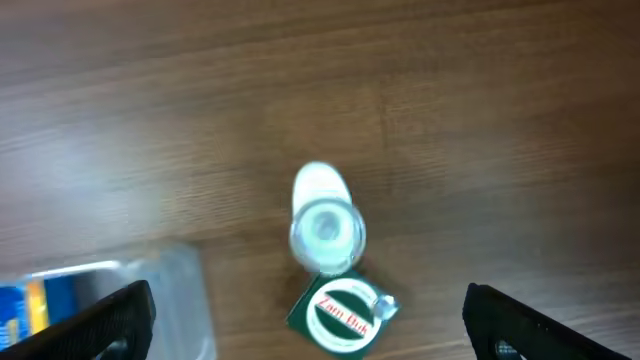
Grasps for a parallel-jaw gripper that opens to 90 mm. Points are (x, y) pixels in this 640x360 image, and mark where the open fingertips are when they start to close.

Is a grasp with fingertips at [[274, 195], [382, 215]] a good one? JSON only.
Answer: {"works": true}

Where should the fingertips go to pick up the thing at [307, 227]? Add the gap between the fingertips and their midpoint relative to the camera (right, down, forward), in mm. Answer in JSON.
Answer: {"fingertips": [[274, 232], [375, 217]], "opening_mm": 51, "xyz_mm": [4, 23, 162]}

